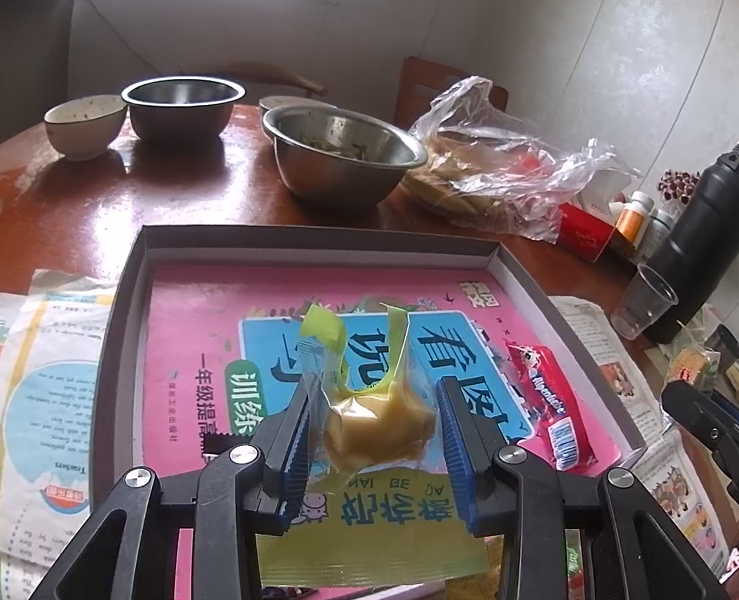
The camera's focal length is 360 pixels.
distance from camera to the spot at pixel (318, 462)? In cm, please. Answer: 10.5 centimeters, roughly.
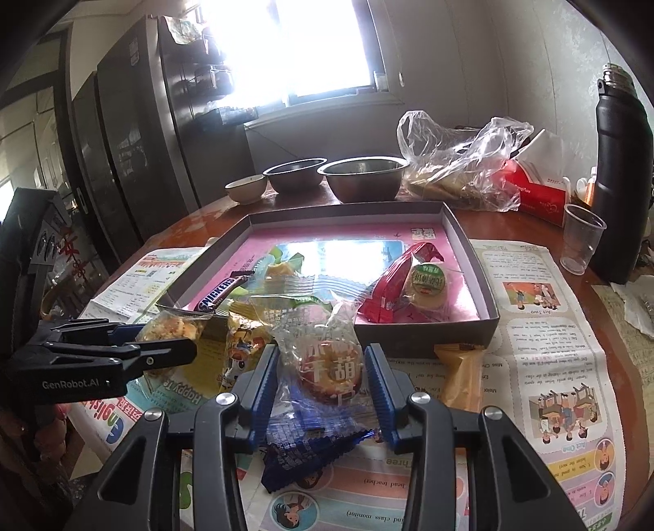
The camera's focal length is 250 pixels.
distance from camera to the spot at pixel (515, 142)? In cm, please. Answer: 24.6 centimeters, roughly.
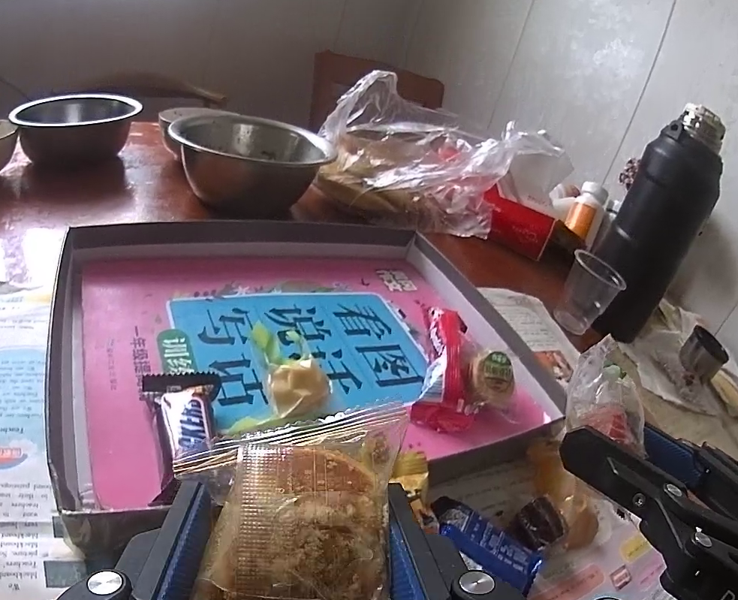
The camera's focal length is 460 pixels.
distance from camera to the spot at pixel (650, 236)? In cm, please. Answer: 44.1 centimeters, roughly.
